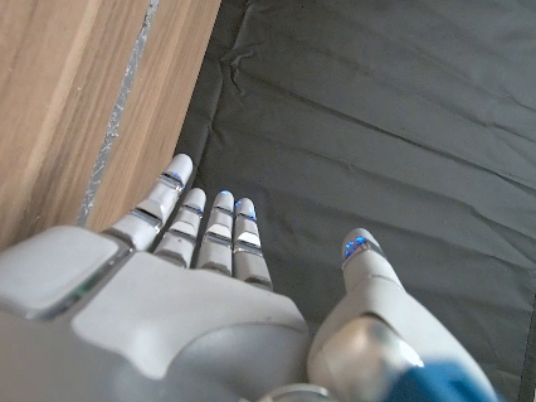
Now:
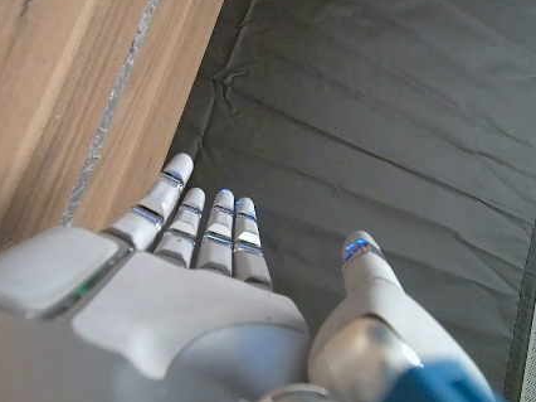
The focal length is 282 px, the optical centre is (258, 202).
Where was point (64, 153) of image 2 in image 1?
[85, 127]
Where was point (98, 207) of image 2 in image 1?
[117, 188]
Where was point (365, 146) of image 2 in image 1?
[377, 123]
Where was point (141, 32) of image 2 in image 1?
[153, 6]
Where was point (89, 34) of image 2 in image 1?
[106, 3]
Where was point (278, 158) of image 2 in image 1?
[289, 139]
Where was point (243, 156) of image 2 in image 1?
[253, 139]
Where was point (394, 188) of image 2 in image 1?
[407, 164]
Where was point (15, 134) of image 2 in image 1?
[40, 102]
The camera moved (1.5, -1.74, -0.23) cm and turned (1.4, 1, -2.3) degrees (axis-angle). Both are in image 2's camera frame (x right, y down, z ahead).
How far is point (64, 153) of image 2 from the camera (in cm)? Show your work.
Same point in image 1: (85, 127)
Lens distortion: small, but non-square pixels can throw off triangulation
Depth ≈ 21.6 cm
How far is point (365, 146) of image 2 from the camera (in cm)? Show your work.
Same point in image 1: (377, 123)
Lens distortion: small, but non-square pixels can throw off triangulation
Depth ≈ 58.7 cm
